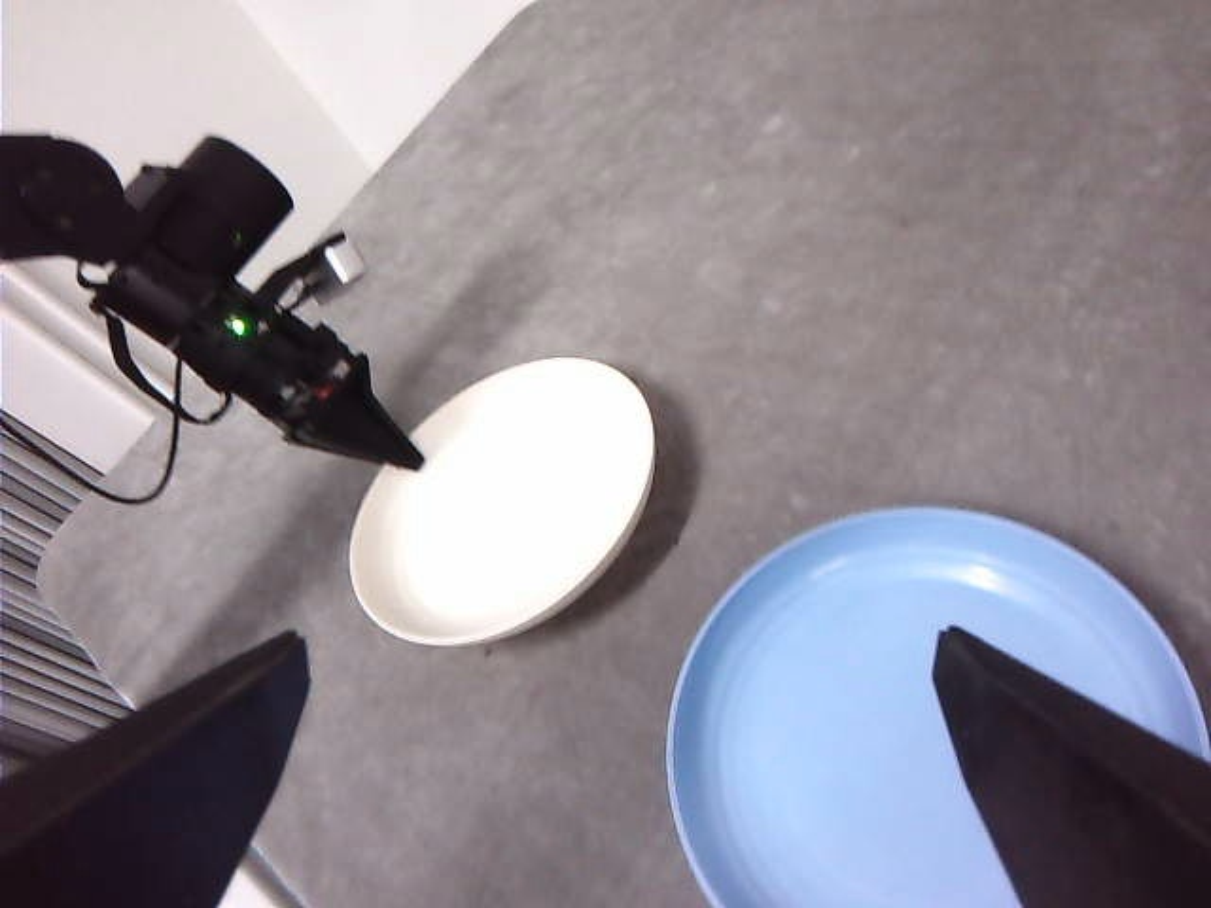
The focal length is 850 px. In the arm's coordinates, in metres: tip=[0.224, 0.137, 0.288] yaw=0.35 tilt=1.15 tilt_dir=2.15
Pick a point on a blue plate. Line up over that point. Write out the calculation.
Blue plate: pixel (818, 789)
Going straight down, the gripper lands: below the picture
Offset right in the picture ≈ -0.037 m
Offset up in the picture ≈ 0.070 m
Picture right, in the arm's axes = (cos(yaw), sin(yaw)) = (cos(0.35), sin(0.35)) = (0.939, 0.343)
Picture up, in the arm's axes = (-sin(yaw), cos(yaw)) = (-0.343, 0.939)
Move = offset right * picture right + offset up * picture up = -0.037 * (0.939, 0.343) + 0.070 * (-0.343, 0.939) = (-0.059, 0.053) m
Target = tip + move = (0.224, 0.137) + (-0.059, 0.053) = (0.165, 0.190) m
Distance to move = sqrt((-0.059)^2 + 0.053^2) = 0.079 m
Lined up before the move (within 0.02 m)? 0.079 >= 0.02, so no
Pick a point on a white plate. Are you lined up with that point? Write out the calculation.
White plate: pixel (473, 547)
Going straight down, the gripper lands: below the picture
Offset right in the picture ≈ -0.211 m
Offset up in the picture ≈ 0.229 m
Picture right, in the arm's axes = (cos(yaw), sin(yaw)) = (cos(0.35), sin(0.35)) = (0.939, 0.343)
Picture up, in the arm's axes = (-sin(yaw), cos(yaw)) = (-0.343, 0.939)
Move = offset right * picture right + offset up * picture up = -0.211 * (0.939, 0.343) + 0.229 * (-0.343, 0.939) = (-0.277, 0.143) m
Target = tip + move = (0.224, 0.137) + (-0.277, 0.143) = (-0.053, 0.280) m
Distance to move = sqrt((-0.277)^2 + 0.143^2) = 0.312 m
Lined up (within 0.02 m)? 0.312 >= 0.02, so no
